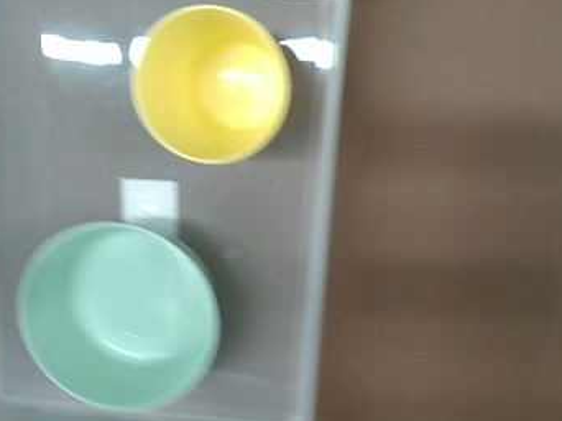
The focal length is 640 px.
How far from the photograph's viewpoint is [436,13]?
387 millimetres

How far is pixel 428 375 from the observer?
0.427 metres

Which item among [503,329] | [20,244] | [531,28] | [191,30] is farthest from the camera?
[20,244]

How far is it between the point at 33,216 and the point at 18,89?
0.082m

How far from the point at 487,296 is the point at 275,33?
0.716 ft

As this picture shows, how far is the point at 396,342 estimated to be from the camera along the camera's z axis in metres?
0.426

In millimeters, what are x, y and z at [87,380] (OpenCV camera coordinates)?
(-124, 111, 425)

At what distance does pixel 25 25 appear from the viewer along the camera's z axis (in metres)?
0.420

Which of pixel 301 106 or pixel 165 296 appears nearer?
pixel 301 106

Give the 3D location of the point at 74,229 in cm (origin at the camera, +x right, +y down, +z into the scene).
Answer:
(-12.9, 1.2, 42.0)

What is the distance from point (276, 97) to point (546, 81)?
0.169m

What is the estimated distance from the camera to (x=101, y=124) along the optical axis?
0.426 metres

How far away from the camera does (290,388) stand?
0.442m

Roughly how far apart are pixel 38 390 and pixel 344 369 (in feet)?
0.715

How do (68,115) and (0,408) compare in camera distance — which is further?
(0,408)

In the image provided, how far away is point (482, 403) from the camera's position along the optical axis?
0.425 metres

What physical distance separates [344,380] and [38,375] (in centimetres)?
21.6

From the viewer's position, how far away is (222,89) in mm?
408

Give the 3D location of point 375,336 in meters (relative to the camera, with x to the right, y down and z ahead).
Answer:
(0.065, 0.086, 0.427)

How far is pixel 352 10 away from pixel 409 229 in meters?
0.142

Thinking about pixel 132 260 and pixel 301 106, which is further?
pixel 132 260

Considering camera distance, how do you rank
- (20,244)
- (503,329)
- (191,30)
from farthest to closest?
(20,244)
(503,329)
(191,30)

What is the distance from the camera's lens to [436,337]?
42.1 centimetres
